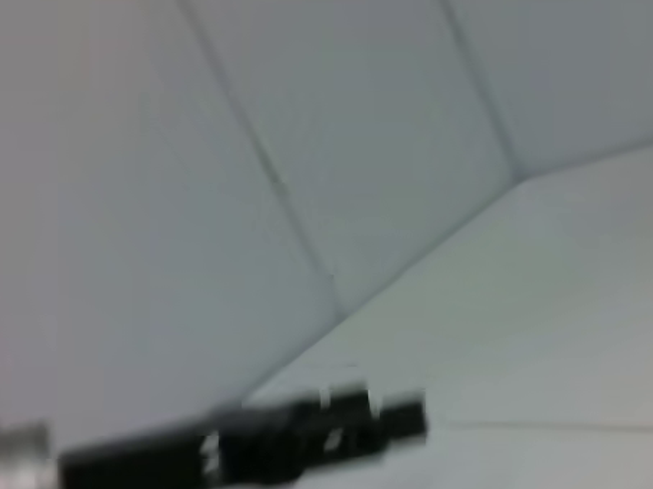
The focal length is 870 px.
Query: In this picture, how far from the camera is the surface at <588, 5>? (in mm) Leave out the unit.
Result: 1058
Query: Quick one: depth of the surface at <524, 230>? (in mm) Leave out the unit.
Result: 1029
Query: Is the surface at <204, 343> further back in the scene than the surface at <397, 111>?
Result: No
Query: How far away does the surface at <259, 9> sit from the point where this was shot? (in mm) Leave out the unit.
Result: 1016
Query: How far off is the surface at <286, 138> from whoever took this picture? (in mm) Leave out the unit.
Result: 1026
